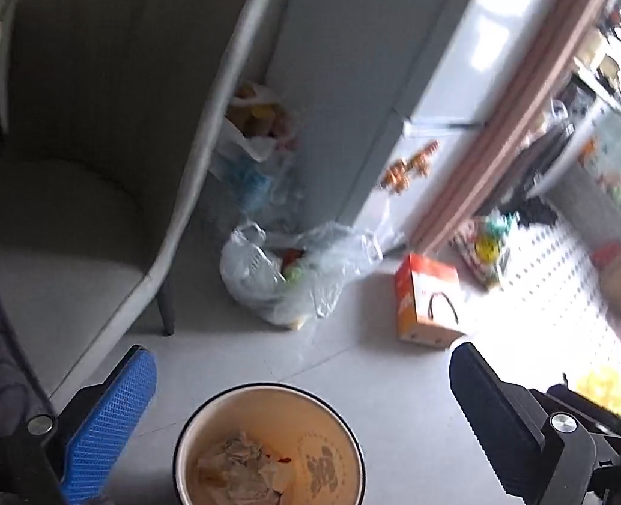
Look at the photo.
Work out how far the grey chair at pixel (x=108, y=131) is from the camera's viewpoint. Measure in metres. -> 0.52 m
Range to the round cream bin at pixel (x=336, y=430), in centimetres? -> 46 cm
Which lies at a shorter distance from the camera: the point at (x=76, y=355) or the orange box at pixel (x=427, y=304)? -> the point at (x=76, y=355)
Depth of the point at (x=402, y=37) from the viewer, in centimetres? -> 67 cm
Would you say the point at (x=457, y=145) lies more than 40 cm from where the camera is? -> yes
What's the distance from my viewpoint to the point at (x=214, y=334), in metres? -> 0.91 m
